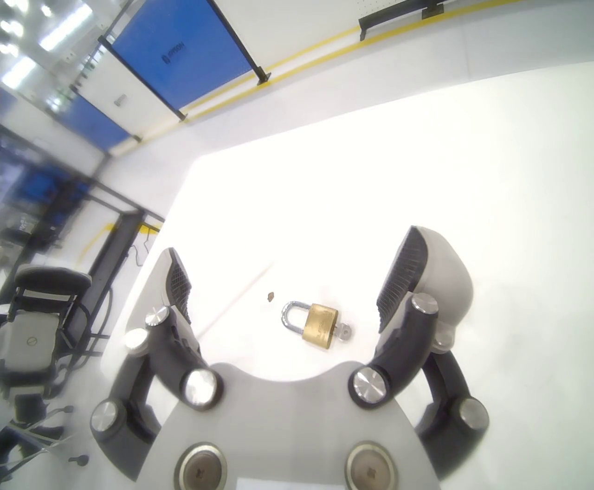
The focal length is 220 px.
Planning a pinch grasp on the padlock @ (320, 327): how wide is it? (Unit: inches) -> I'd put it at 1.8 in.
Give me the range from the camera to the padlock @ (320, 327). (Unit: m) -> 0.258 m from the camera.
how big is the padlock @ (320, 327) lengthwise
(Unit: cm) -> 9.5 cm end to end.
